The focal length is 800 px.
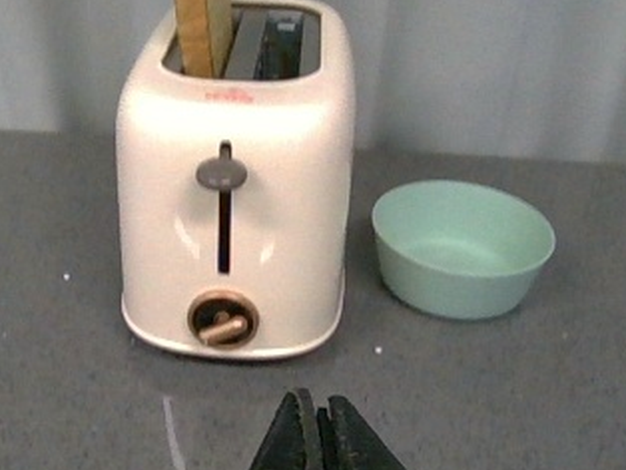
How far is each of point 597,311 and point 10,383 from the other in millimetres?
375

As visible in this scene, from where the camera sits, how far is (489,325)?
1.704ft

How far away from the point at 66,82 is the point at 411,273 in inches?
15.41

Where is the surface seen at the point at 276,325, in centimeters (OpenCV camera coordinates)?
(-2.1, 5.0, 43.8)

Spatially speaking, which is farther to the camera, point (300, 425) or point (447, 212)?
point (447, 212)

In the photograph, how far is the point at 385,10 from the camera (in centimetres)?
68.3

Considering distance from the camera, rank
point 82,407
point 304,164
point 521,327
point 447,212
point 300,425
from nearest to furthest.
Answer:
point 300,425
point 304,164
point 82,407
point 521,327
point 447,212

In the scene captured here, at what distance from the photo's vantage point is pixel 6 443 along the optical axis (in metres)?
0.399

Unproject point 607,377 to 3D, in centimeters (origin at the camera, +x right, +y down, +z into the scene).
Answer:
(17.3, 8.5, 48.5)

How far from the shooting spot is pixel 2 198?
0.626 m

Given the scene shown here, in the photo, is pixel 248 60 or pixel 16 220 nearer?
pixel 248 60

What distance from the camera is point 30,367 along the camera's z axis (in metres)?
0.450

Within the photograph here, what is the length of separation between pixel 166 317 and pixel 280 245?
0.262 feet

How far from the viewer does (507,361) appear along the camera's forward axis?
1.609ft

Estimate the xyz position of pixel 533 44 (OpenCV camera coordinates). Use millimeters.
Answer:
(183, -159, 689)

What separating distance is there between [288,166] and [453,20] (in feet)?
1.138

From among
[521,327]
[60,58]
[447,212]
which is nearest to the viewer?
[521,327]

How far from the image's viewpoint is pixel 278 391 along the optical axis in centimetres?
45.1

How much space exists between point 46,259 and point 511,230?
1.071 feet

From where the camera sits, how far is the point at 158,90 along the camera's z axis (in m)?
0.401

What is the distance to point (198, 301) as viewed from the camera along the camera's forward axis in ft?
1.395

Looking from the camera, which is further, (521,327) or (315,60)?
(521,327)

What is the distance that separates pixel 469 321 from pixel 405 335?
0.047m
